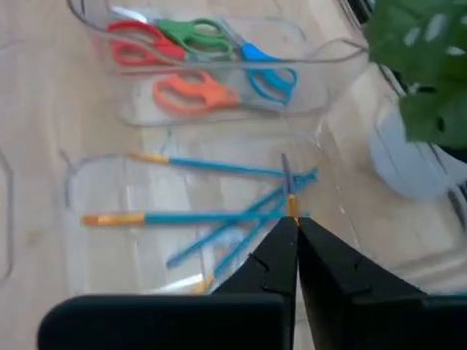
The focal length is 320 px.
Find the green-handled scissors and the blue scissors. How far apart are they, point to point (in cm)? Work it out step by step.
Green-handled scissors: pixel (200, 35), depth ≈ 33.6 cm
Blue scissors: pixel (274, 89), depth ≈ 33.8 cm
Difference across the image ≈ 9.8 cm
Depth difference = 33.8 - 33.6 = 0.2 cm
Total distance = √(difference across the image² + depth difference²) = √(9.8² + 0.2²) = 9.8 cm
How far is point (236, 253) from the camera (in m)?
0.252
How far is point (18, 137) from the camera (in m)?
0.245
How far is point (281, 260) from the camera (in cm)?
7.3
